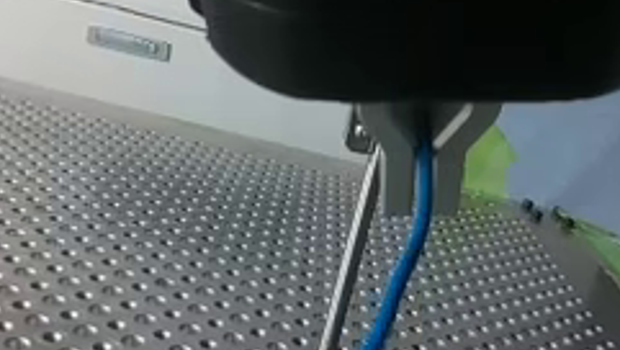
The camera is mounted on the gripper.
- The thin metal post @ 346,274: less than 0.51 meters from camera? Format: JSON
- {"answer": true}
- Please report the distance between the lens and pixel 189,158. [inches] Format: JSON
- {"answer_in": 23.9}
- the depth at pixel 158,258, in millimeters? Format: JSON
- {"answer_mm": 425}
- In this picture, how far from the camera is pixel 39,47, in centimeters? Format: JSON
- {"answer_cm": 114.6}
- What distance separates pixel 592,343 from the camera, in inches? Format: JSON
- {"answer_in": 17.6}
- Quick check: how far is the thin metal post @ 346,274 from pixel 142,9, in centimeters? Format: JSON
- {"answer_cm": 90.9}
